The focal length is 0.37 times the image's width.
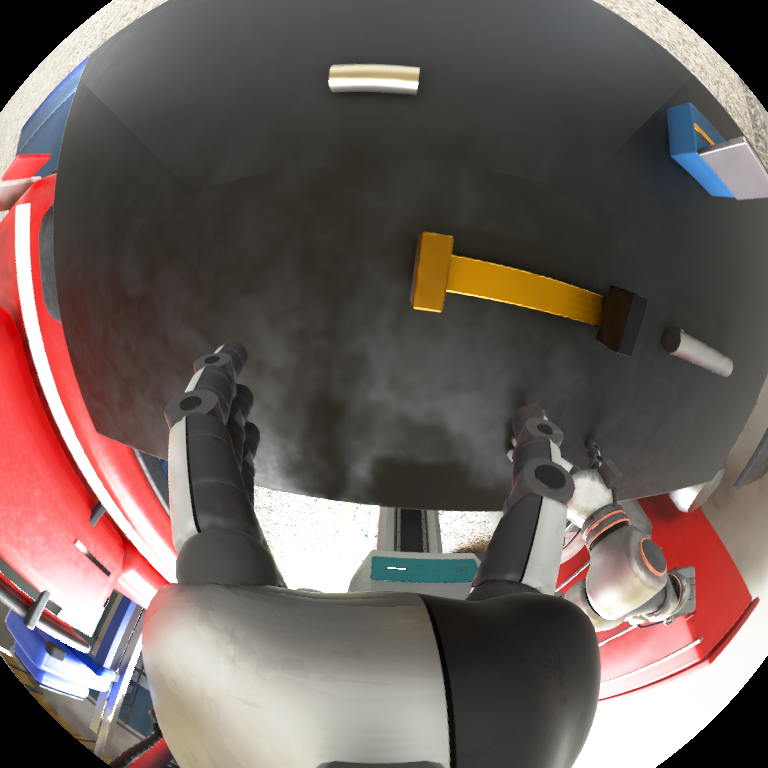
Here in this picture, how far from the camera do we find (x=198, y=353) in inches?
13.69

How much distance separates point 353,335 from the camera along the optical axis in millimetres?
329

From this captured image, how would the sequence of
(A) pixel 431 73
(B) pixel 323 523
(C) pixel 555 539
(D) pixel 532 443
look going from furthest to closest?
(B) pixel 323 523 > (A) pixel 431 73 > (D) pixel 532 443 > (C) pixel 555 539

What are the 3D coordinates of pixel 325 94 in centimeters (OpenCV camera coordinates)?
(-6.5, -32.3, 19.3)

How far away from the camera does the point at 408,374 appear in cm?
34.9

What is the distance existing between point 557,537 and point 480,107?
378 mm

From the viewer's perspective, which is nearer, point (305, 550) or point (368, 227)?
point (368, 227)

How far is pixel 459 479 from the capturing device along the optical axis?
0.431 meters

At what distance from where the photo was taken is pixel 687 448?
0.402 m

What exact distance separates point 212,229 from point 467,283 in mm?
312

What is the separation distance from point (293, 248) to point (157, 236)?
0.220 meters

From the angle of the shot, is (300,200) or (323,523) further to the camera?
(323,523)

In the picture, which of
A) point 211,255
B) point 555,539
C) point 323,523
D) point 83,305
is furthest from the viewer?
point 323,523

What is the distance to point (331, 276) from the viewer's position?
0.298m

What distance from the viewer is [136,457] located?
1.069 metres

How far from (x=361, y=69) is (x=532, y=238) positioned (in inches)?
10.43

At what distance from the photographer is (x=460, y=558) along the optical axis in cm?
60.3

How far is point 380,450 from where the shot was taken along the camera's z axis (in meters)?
0.407

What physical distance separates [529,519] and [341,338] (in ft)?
0.967

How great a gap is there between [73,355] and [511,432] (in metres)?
0.902

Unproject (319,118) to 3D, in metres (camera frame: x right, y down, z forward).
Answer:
(-0.071, -0.293, 0.209)

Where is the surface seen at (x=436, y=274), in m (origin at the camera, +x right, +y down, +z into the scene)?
(0.048, -0.101, 0.244)

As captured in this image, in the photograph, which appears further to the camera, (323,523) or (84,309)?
(323,523)
